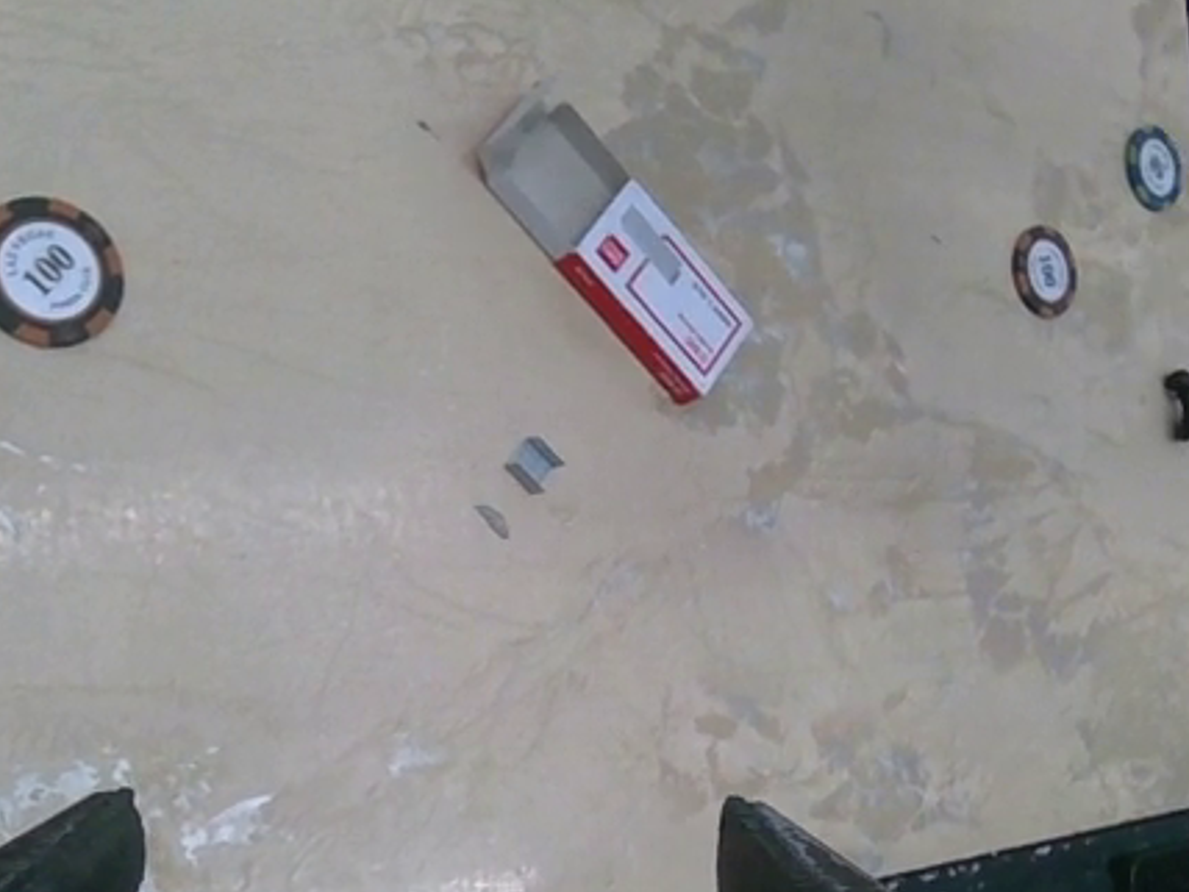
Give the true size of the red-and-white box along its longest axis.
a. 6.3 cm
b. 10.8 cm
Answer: b
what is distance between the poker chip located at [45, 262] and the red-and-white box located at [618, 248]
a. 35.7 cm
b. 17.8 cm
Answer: b
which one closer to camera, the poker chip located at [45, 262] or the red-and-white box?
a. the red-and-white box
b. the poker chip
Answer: b
